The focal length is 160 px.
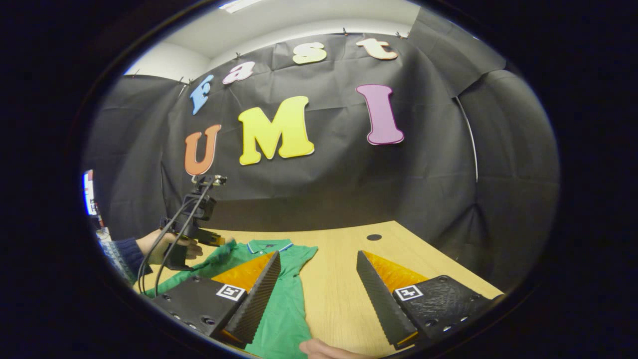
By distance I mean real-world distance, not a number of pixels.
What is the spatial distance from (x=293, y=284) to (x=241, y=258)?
217 mm

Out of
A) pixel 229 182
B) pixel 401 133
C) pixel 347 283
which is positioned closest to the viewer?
pixel 347 283

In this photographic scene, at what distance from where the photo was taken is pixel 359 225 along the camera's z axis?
0.639 m

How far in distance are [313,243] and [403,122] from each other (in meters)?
0.636

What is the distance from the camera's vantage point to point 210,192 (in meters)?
0.659

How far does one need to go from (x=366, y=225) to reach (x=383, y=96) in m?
0.625

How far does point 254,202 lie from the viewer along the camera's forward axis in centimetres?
64.1

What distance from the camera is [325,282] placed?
0.999ft

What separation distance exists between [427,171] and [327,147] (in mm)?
427

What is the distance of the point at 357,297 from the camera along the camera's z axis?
0.236m

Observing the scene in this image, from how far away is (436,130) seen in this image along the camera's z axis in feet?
1.666

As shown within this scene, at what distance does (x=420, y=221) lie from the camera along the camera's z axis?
56.7 cm

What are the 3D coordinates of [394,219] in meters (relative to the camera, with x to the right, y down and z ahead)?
(0.321, 0.174, 0.621)

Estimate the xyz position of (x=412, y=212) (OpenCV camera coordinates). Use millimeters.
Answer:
(390, 139, 585)

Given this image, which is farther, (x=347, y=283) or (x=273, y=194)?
(x=273, y=194)

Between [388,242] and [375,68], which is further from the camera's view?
[375,68]

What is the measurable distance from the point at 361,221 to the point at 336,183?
0.705ft

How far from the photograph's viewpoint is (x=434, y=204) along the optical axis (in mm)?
539

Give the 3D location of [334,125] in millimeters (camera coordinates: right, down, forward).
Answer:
(57, -257, 588)

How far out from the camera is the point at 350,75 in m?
0.587

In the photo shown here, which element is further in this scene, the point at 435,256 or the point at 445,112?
the point at 445,112

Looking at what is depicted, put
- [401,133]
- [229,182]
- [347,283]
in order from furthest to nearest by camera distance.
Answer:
[229,182]
[401,133]
[347,283]

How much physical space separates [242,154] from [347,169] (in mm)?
457
